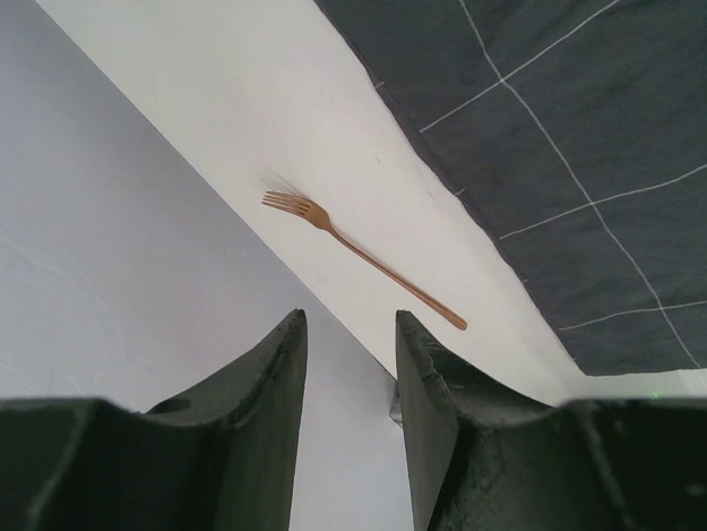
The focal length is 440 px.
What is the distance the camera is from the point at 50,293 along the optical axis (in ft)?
1.248

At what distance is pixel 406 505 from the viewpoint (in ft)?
1.909

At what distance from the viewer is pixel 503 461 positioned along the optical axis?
1.97 inches

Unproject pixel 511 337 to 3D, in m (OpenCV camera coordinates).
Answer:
(0.139, 0.064, 0.385)

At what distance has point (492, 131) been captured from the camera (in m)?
0.258

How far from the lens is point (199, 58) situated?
0.330 m

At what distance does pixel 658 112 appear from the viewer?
8.46 inches

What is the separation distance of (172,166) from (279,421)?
447mm

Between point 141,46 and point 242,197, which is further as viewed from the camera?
point 242,197

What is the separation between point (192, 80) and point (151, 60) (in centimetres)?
4.1

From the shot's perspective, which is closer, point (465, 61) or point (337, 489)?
point (465, 61)

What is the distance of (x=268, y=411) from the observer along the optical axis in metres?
0.082

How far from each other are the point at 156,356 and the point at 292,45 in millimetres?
308

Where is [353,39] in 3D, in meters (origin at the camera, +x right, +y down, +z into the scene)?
(0.000, -0.136, 0.263)

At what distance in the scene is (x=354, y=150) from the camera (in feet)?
1.062

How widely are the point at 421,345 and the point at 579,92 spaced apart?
0.616ft

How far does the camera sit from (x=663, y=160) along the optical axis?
0.228 m

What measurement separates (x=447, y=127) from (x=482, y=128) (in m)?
0.021

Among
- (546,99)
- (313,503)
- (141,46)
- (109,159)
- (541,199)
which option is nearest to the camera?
(546,99)

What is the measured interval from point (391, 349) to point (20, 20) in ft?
1.583

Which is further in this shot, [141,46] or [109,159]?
[109,159]

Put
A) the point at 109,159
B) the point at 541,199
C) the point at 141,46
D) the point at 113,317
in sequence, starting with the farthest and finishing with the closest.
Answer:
the point at 109,159 → the point at 113,317 → the point at 141,46 → the point at 541,199

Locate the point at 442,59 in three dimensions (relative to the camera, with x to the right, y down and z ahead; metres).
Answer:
(0.050, -0.115, 0.245)
